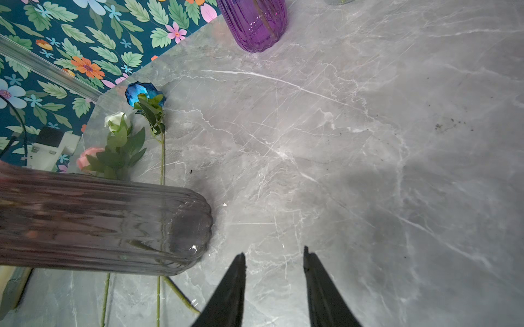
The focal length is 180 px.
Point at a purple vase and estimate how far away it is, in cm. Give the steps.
Pixel: (255, 18)
Edge pixels: (228, 26), (285, 26)
Apparent span = 285 − 228 = 57 px
Actual span ≈ 9.9 cm
Depth = focal length × actual span ÷ apparent span = 180 × 9.9 ÷ 57 = 31.3 cm
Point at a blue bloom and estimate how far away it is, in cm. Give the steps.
Pixel: (139, 87)
Edge pixels: (126, 97), (153, 85)
Apparent span = √((153 − 126)² + (97 − 85)²) = 30 px
Actual span ≈ 6.2 cm
Depth = focal length × actual span ÷ apparent span = 180 × 6.2 ÷ 30 = 37.2 cm
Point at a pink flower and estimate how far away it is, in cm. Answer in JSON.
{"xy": [175, 34], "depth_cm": 55.7}
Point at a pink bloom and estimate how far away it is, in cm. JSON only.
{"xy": [82, 162], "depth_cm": 43.8}
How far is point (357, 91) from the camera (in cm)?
22.7
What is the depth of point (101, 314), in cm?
28.6
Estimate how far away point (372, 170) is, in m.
0.188
